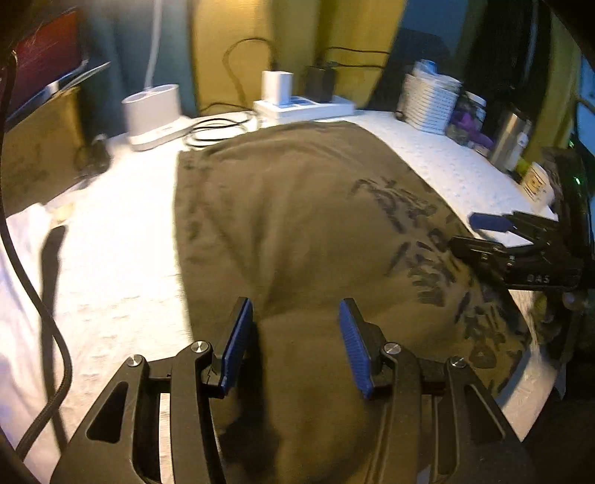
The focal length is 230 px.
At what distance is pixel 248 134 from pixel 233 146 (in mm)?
28

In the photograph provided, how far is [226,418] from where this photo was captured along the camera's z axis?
3.27 inches

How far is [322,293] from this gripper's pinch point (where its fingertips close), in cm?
1.6

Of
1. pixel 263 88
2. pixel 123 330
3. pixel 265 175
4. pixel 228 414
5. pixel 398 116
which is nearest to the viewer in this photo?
pixel 228 414

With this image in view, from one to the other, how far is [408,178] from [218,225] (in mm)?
205

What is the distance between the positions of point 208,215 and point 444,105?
0.523 m

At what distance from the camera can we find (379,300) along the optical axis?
0.411 feet

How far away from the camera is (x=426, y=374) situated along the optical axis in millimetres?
62

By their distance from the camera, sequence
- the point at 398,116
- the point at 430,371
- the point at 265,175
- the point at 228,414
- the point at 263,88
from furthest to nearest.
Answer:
1. the point at 398,116
2. the point at 263,88
3. the point at 265,175
4. the point at 228,414
5. the point at 430,371

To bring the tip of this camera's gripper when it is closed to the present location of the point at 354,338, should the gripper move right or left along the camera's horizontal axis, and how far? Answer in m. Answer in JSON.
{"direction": "right", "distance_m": 0.024}

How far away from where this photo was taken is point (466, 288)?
140 millimetres

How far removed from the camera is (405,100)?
401mm

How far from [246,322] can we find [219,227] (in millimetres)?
89

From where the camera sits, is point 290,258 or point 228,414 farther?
point 290,258

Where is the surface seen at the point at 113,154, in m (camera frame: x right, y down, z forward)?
(-0.280, -0.136, 0.241)

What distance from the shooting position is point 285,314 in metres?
0.124

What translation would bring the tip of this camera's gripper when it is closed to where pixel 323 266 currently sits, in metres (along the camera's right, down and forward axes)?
(0.017, -0.021, 0.011)

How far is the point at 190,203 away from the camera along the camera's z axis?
17.9cm

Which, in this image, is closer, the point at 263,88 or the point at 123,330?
the point at 123,330

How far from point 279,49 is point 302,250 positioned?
358mm

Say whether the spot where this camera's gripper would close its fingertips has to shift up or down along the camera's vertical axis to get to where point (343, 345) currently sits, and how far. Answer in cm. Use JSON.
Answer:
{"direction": "down", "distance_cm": 1.9}

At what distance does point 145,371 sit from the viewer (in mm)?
59

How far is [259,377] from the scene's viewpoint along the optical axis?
9.9cm

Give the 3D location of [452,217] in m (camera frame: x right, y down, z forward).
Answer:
(0.153, -0.025, 0.183)

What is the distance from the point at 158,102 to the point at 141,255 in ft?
0.861

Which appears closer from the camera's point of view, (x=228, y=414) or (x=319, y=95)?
(x=228, y=414)

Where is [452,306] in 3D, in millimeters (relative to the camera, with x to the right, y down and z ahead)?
(104, 42, 122)
